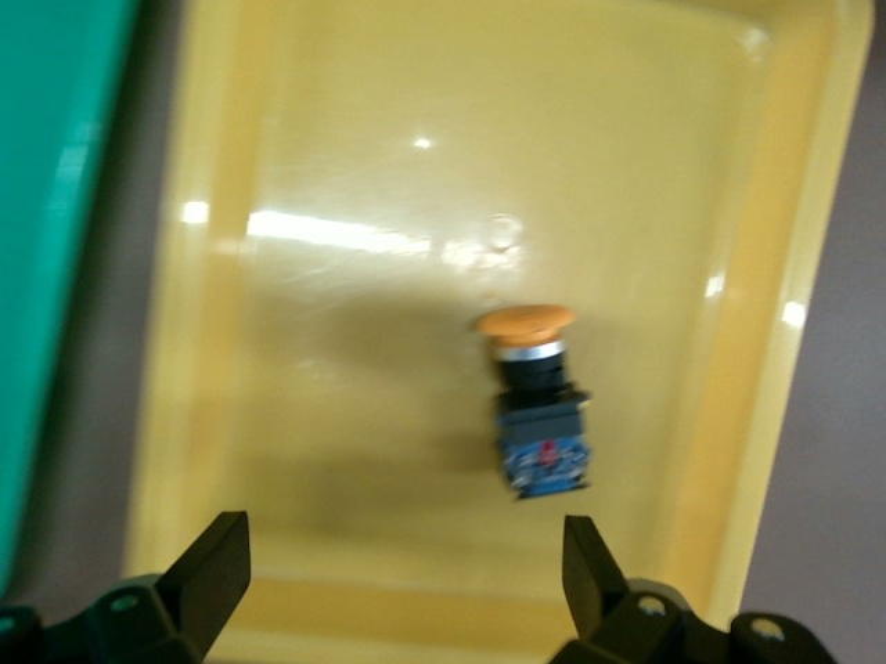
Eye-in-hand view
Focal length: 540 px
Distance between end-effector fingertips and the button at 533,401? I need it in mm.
85 millimeters

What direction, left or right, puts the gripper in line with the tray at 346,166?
left

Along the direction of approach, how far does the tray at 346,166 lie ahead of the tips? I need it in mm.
82 millimeters

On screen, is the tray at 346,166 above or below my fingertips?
above

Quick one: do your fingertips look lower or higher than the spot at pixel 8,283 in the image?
lower

